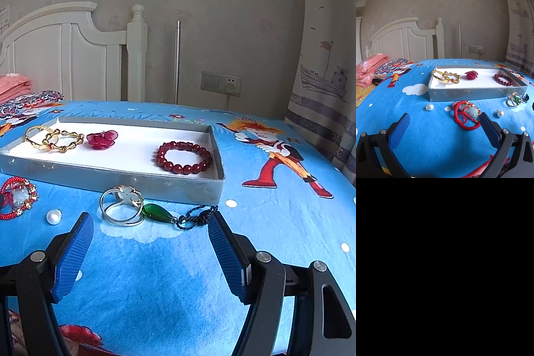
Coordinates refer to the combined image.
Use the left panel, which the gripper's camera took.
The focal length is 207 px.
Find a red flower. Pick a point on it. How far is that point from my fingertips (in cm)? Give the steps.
Where the fingertips would meet: pixel (152, 221), depth ≈ 12.9 cm
Red flower: pixel (101, 139), depth ≈ 29.9 cm
Ahead = object depth - fingertip depth = 29.9 - 12.9 = 17.0 cm
Right of the fingertips ≈ -7.5 cm
Down from the fingertips ≈ -7.5 cm
Distance = sqrt(ahead^2 + right^2 + down^2) = sqrt(17.0^2 + (-7.5)^2 + (-7.5)^2) = 20.0 cm
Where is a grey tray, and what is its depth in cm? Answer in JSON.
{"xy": [116, 178], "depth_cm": 20.2}
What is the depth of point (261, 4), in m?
0.569
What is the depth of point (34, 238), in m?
0.153
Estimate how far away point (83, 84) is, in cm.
100.4
